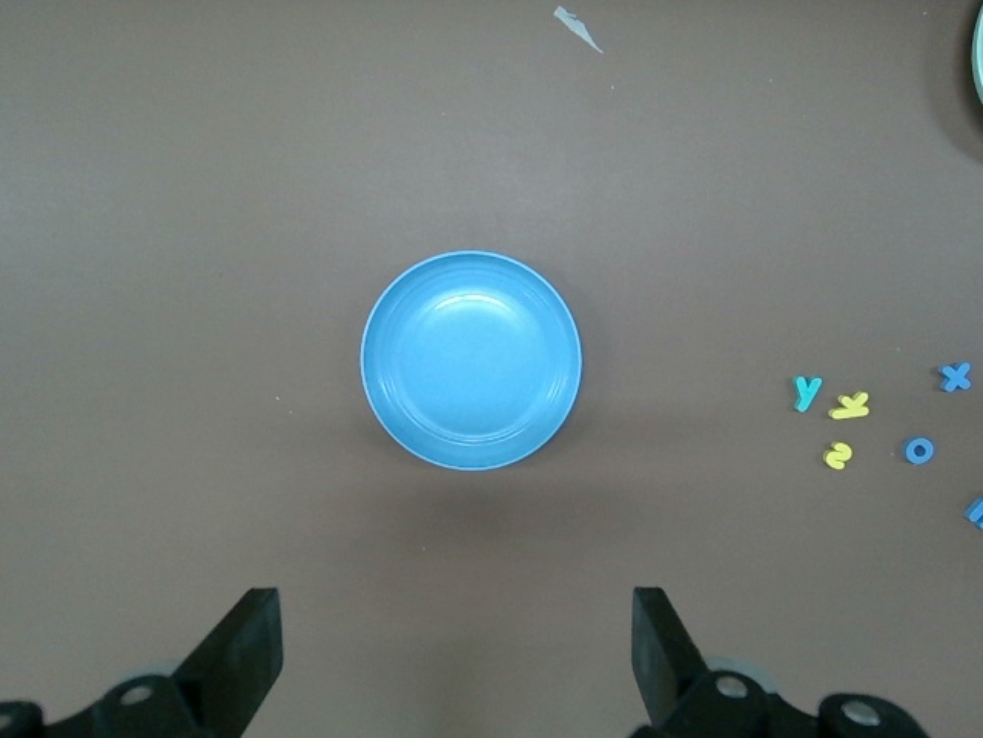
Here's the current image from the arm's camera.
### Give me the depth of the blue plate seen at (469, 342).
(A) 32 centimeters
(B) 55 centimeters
B

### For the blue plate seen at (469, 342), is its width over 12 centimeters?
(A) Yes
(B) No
A

